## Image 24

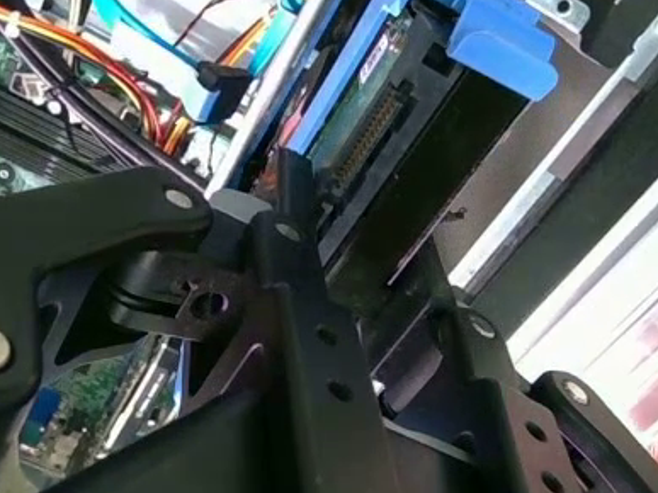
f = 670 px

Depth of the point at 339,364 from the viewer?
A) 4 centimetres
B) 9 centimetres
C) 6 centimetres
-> B) 9 centimetres
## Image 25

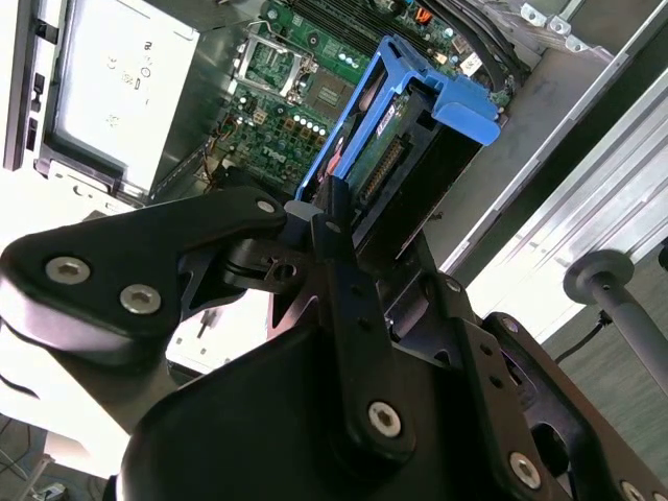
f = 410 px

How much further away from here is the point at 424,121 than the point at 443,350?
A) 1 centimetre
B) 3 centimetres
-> B) 3 centimetres
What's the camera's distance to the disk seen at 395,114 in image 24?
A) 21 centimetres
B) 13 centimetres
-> B) 13 centimetres
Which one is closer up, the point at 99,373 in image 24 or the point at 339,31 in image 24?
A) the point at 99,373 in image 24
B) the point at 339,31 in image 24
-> B) the point at 339,31 in image 24
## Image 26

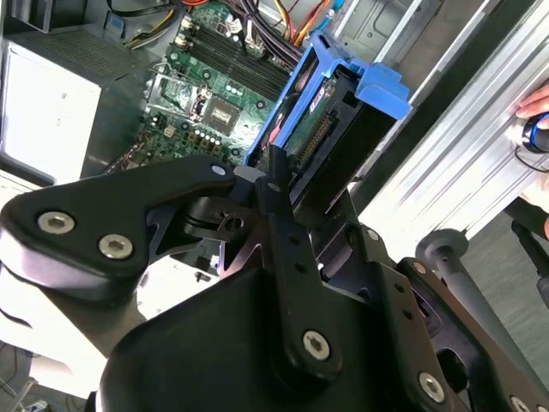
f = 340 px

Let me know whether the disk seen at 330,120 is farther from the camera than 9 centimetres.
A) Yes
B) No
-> A) Yes
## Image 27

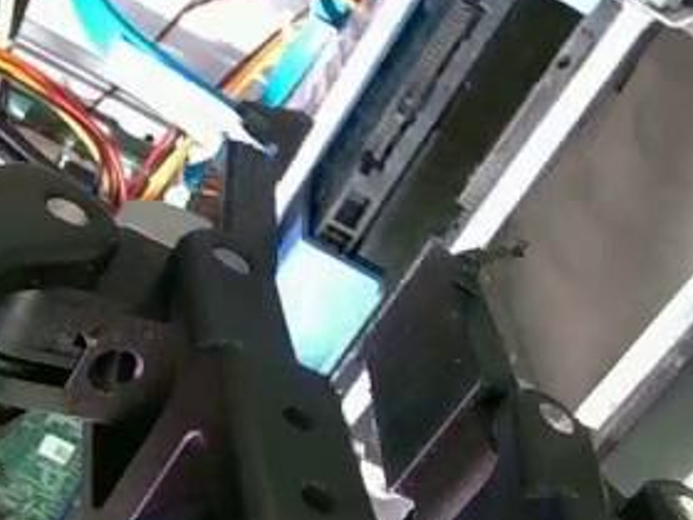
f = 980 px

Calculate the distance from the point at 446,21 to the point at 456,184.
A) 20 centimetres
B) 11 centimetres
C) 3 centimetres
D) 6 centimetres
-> C) 3 centimetres
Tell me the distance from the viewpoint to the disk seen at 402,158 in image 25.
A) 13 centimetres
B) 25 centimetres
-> A) 13 centimetres
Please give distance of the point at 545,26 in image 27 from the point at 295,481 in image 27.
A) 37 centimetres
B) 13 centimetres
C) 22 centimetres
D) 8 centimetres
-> B) 13 centimetres
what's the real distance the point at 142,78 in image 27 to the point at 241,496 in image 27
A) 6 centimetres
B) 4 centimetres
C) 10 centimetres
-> C) 10 centimetres
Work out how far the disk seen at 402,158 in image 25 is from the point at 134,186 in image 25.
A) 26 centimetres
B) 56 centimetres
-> A) 26 centimetres
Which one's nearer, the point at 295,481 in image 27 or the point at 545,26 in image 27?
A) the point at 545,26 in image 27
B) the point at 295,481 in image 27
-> B) the point at 295,481 in image 27
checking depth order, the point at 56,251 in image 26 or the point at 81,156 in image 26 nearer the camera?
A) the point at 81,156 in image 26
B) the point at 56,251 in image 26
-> B) the point at 56,251 in image 26
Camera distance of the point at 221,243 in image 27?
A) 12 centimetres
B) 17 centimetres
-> A) 12 centimetres
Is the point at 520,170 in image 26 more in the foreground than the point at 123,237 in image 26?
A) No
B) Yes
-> A) No
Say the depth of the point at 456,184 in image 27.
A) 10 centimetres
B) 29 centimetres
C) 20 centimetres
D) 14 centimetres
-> C) 20 centimetres
